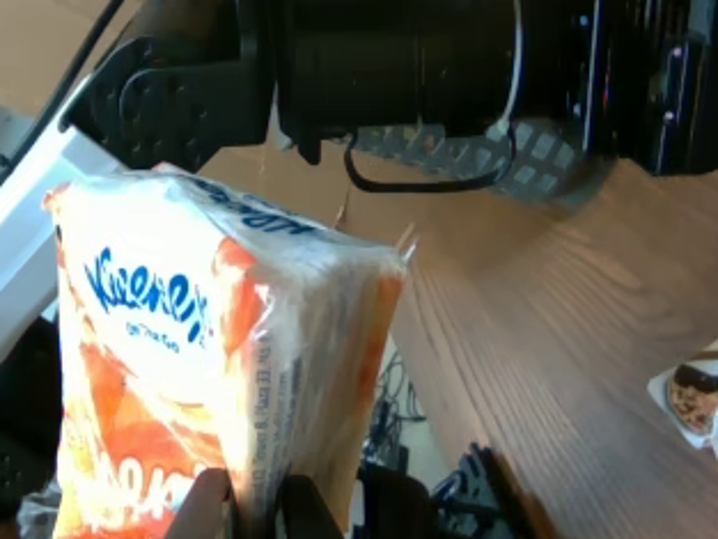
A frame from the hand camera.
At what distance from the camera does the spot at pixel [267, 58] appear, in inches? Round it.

approximately 11 inches

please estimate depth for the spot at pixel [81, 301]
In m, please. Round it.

approximately 0.10 meters

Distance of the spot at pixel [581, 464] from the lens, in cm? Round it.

approximately 59 centimeters

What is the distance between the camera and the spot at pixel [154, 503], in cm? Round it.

approximately 10 centimeters

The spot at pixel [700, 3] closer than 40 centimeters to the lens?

yep

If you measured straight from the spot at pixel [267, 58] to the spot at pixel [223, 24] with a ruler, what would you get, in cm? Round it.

approximately 3 centimeters

